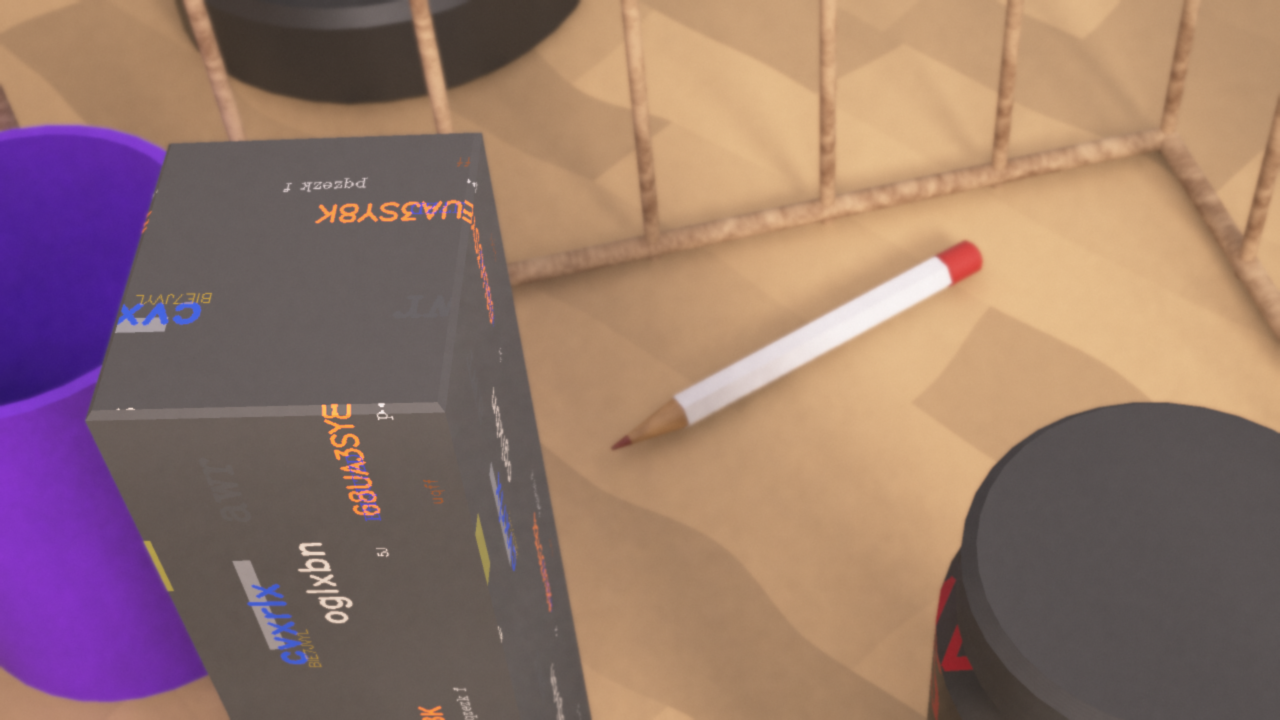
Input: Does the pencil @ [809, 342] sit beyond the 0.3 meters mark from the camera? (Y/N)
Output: Y.
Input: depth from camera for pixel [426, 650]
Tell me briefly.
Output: Roughly 0.230 meters.
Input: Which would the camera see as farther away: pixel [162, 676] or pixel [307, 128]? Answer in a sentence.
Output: My answer is pixel [307, 128].
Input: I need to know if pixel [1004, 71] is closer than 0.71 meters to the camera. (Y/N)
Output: Y.
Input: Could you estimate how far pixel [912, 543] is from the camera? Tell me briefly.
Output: About 0.409 meters from the camera.
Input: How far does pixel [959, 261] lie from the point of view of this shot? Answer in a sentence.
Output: I'd say 0.454 meters.
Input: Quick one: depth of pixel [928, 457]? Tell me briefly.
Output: Depth: 0.425 meters.
